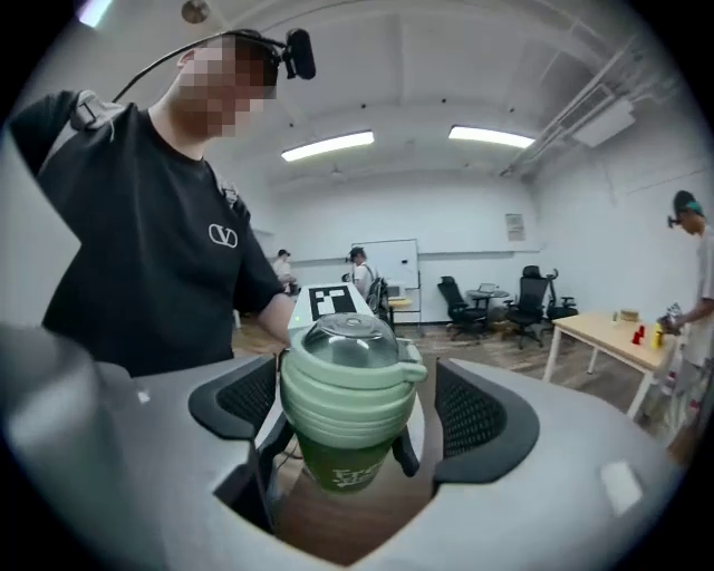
**Question:** Estimate the distance between the camera and point (301, 230).
1. 6.36 metres
2. 20.14 metres
3. 3.57 metres
4. 11.32 metres
**Answer:** 3.

**Question:** Tell which is farther away: point (304, 200) or point (336, 172).
1. point (304, 200)
2. point (336, 172)
**Answer:** 1.

**Question:** What is the depth value of point (498, 351)?
1. 1.94 metres
2. 1.24 metres
3. 0.79 metres
4. 0.51 metres
**Answer:** 1.

**Question:** Tell me the distance from the viewpoint to point (260, 341).
1. 19.67 metres
2. 10.48 metres
3. 2.98 metres
4. 5.59 metres
**Answer:** 3.

**Question:** Tell me the distance between point (336, 172) and point (498, 351).
1. 7.60 metres
2. 3.92 metres
3. 14.74 metres
**Answer:** 2.

**Question:** Need depth of point (430, 230) from the camera.
1. 3.02 metres
2. 11.96 metres
3. 7.56 metres
4. 4.78 metres
**Answer:** 1.

